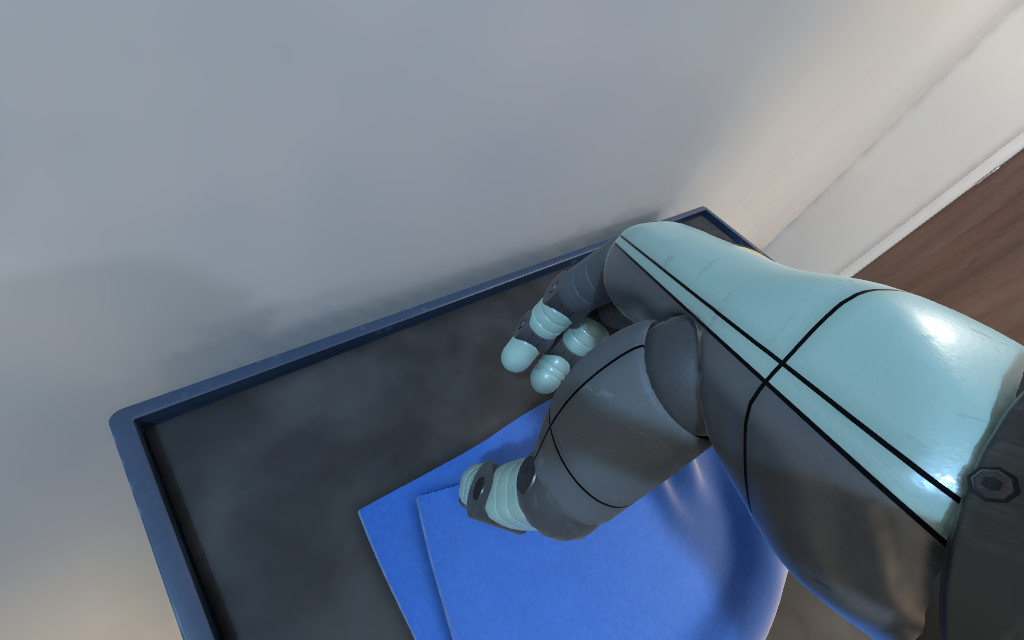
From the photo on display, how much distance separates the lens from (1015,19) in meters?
1.666

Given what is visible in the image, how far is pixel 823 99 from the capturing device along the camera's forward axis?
76.2cm

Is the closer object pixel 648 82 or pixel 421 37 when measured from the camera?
pixel 421 37

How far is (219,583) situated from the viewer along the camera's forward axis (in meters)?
0.168

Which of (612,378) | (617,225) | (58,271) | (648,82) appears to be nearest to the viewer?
(612,378)

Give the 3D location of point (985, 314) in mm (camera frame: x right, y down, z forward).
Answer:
(2391, -28, 1999)

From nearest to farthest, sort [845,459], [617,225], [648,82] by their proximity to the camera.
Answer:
[845,459] → [648,82] → [617,225]

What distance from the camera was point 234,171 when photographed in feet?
0.595

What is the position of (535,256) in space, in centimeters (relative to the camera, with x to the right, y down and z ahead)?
(2.7, -7.3, 45.4)

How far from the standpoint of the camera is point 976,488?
0.045 m

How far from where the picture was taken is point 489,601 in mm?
189

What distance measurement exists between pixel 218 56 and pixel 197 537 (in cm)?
19.9

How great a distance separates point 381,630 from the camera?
0.578 feet

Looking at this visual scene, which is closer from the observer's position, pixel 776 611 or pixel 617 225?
pixel 776 611

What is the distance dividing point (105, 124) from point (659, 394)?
0.675 feet

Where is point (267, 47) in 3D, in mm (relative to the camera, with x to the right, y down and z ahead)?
(-96, -107, 156)

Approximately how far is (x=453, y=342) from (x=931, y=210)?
2.823 metres

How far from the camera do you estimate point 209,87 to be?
0.153 metres

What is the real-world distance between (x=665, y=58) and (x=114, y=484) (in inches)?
21.09

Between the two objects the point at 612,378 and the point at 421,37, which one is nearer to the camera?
the point at 612,378

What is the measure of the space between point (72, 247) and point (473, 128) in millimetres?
203

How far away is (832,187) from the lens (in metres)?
2.260

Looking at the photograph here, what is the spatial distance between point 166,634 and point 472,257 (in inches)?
30.13
